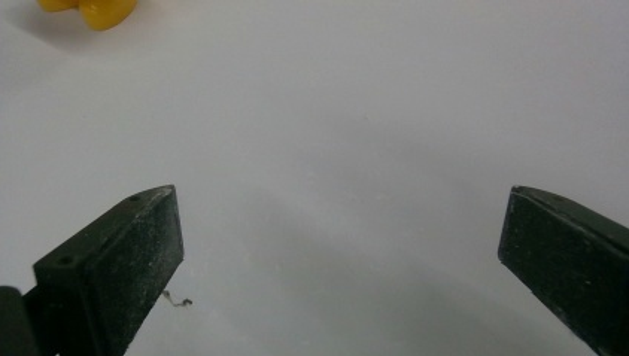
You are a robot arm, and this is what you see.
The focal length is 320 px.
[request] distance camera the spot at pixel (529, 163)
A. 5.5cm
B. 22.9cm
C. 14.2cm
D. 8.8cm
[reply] C
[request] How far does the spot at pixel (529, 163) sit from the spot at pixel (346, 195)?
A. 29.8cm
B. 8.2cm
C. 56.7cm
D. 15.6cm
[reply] B
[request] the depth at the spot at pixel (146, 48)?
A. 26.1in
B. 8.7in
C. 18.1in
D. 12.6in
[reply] B
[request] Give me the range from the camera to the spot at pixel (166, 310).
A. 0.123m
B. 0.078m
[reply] A
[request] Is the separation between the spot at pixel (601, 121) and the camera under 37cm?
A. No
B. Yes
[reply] B
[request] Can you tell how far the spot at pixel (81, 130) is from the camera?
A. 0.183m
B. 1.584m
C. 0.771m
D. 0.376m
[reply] A
